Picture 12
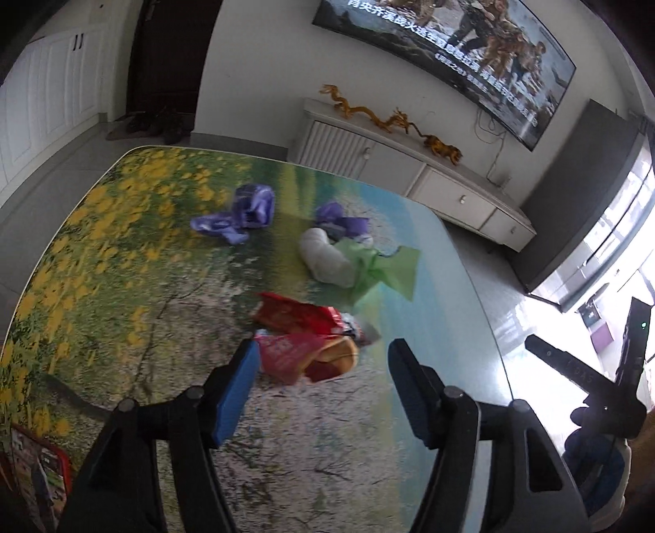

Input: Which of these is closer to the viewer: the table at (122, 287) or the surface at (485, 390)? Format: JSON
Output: {"answer": "table at (122, 287)"}
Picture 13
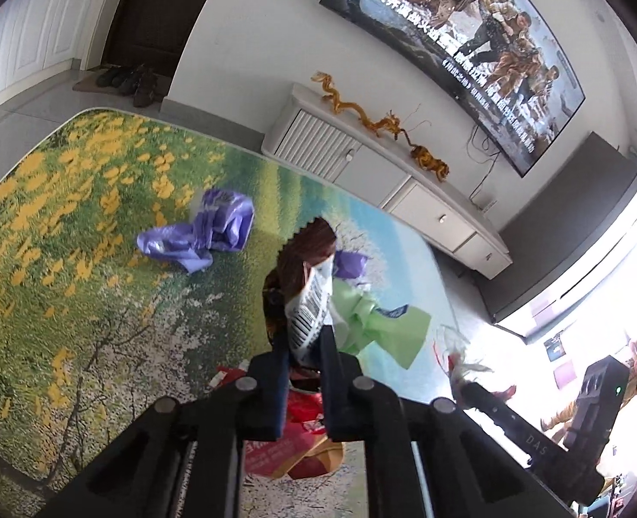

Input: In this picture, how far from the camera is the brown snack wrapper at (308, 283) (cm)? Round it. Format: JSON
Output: {"answer_cm": 11}
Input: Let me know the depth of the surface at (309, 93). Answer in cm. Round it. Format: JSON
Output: {"answer_cm": 99}
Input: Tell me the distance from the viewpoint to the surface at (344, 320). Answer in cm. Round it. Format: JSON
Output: {"answer_cm": 18}
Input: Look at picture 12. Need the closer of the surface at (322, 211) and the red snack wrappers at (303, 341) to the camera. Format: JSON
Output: {"answer": "red snack wrappers at (303, 341)"}
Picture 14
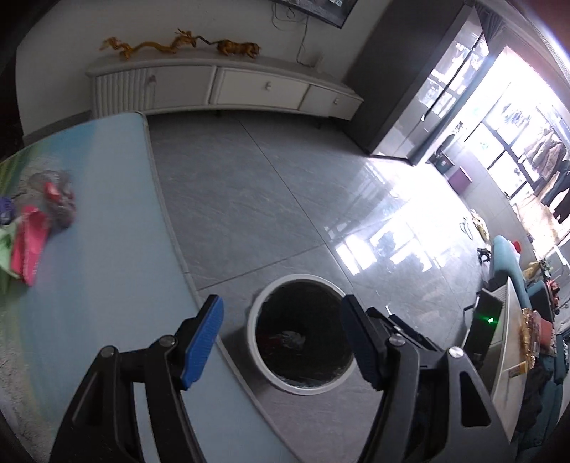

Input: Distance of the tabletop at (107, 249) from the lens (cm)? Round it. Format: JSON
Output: {"answer_cm": 15}
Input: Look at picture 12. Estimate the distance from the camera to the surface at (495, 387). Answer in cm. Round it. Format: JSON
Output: {"answer_cm": 23}
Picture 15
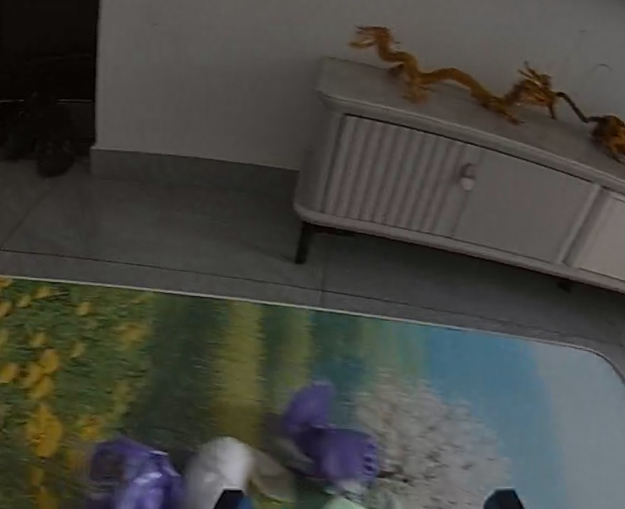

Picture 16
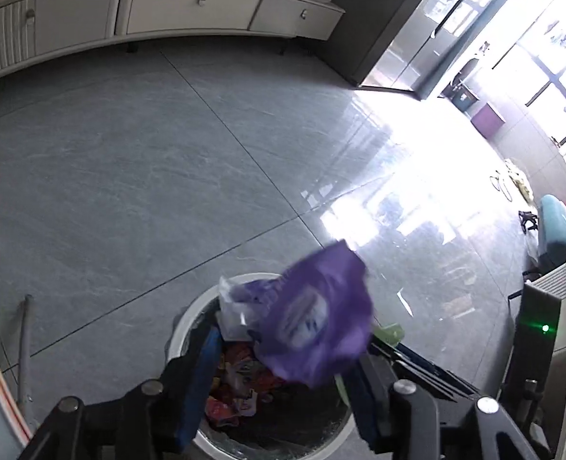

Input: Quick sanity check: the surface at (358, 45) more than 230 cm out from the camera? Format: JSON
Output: {"answer": false}
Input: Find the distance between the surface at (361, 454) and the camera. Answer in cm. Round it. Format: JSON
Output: {"answer_cm": 51}
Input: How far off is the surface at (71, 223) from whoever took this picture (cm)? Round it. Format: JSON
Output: {"answer_cm": 53}
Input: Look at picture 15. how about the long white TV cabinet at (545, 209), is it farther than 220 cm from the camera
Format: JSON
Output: {"answer": false}
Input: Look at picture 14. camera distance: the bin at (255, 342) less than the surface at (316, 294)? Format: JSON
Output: {"answer": true}
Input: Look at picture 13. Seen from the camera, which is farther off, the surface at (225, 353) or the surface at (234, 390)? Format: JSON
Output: {"answer": "surface at (225, 353)"}
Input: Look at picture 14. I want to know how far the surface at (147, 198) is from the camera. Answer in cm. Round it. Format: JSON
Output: {"answer_cm": 20}
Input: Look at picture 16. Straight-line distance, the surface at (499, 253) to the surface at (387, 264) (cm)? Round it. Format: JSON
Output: {"answer_cm": 102}
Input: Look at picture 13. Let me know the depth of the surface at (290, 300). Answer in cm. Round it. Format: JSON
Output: {"answer_cm": 11}
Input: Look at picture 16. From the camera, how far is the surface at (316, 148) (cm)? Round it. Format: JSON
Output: {"answer_cm": 103}
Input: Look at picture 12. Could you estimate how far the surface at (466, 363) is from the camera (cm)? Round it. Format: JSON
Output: {"answer_cm": 24}
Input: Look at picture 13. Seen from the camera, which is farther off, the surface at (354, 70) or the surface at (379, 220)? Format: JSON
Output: {"answer": "surface at (354, 70)"}
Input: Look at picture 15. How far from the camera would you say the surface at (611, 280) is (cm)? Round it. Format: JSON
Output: {"answer_cm": 116}
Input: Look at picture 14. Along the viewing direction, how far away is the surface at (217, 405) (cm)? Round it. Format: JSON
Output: {"answer_cm": 13}
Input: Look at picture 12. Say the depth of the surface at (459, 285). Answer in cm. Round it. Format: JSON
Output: {"answer_cm": 33}
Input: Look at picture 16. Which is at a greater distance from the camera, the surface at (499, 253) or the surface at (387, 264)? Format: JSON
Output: {"answer": "surface at (499, 253)"}
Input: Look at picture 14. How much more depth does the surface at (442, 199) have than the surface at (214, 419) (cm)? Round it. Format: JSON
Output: {"answer_cm": 190}
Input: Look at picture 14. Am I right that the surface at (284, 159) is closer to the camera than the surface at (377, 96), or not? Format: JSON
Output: {"answer": true}
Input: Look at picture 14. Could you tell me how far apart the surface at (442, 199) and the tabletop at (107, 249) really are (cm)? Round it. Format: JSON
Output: {"answer_cm": 280}
